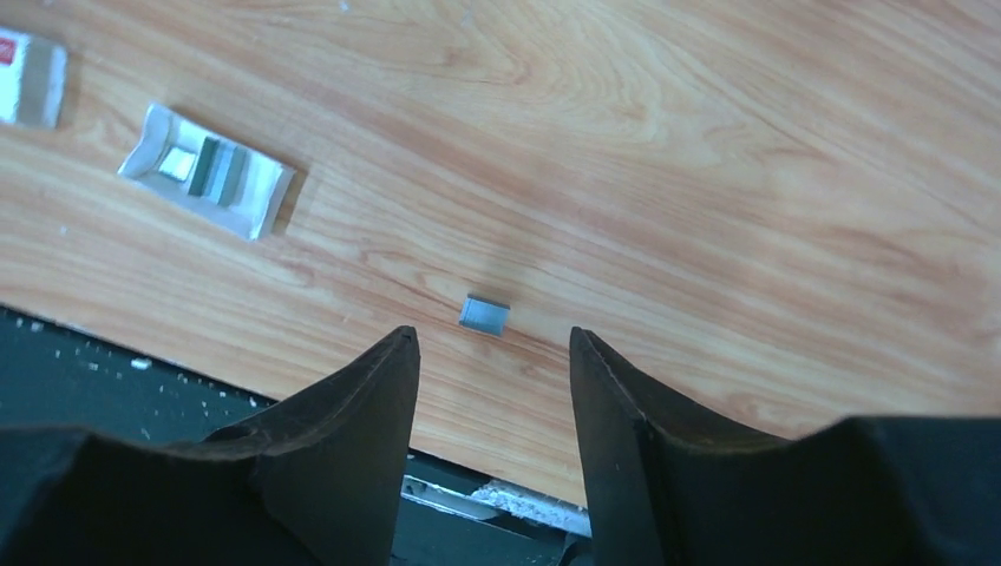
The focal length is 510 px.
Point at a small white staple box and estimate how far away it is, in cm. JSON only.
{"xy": [32, 58], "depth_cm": 17.3}
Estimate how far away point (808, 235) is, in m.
0.22
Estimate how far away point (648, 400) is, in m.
0.09
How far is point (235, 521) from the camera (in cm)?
5.5
